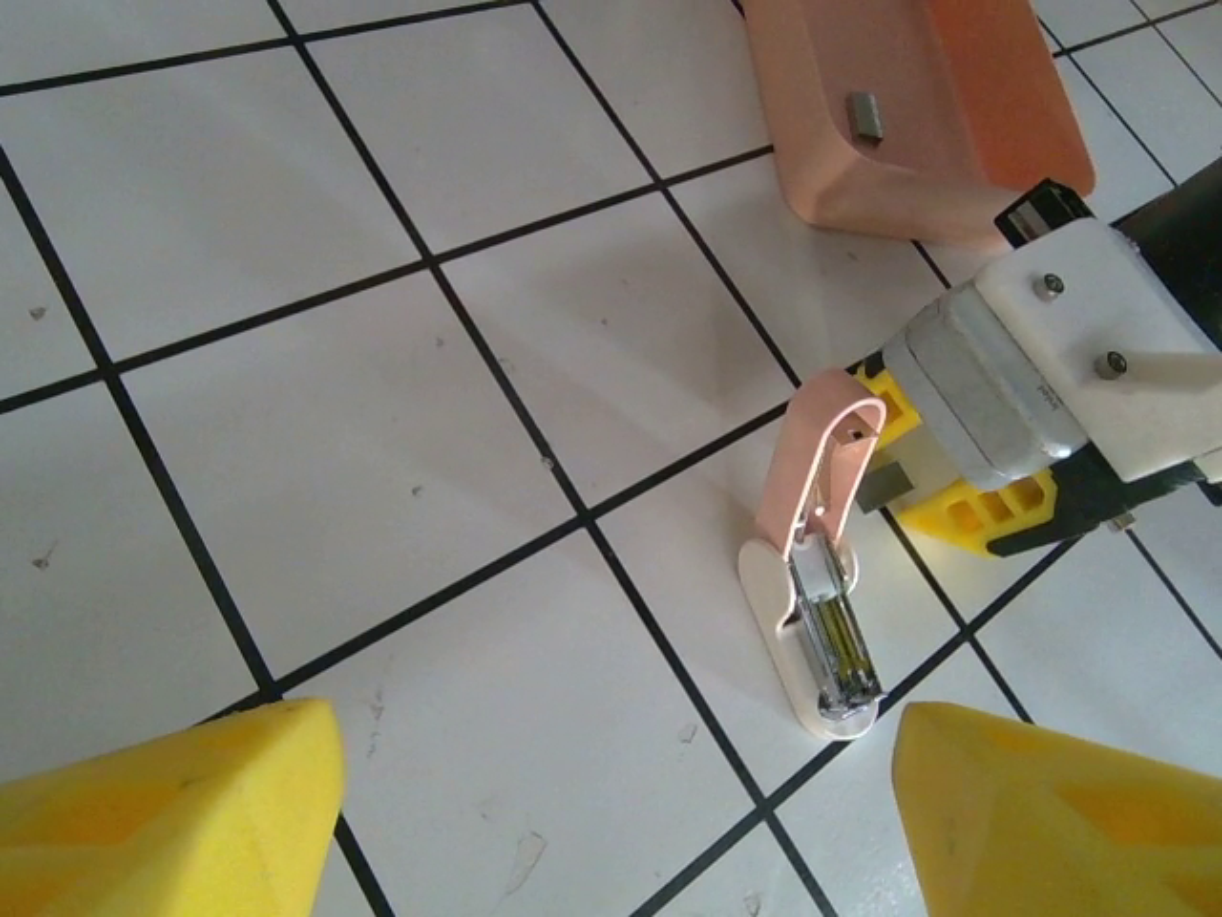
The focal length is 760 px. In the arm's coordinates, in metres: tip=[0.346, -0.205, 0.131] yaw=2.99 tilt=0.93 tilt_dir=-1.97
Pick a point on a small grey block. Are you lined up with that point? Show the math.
Small grey block: pixel (865, 119)
Going straight down, the gripper lands at: (472, 771)
Error right in the image ~ 0.154 m
Error up in the image ~ 0.272 m
Image right, in the arm's axes = (cos(yaw), sin(yaw)) = (cos(2.99), sin(2.99)) = (-0.989, 0.151)
Image up, in the arm's axes = (-sin(yaw), cos(yaw)) = (-0.151, -0.989)
Move = error right * image right + error up * image up = 0.154 * (-0.989, 0.151) + 0.272 * (-0.151, -0.989) = (-0.193, -0.246) m
New position = tip + move = (0.346, -0.205) + (-0.193, -0.246) = (0.153, -0.451) m
Distance to move = sqrt((-0.193)**2 + (-0.246)**2) = 0.313 m
Lined up (within 0.02 m)? 0.313 >= 0.02, so no
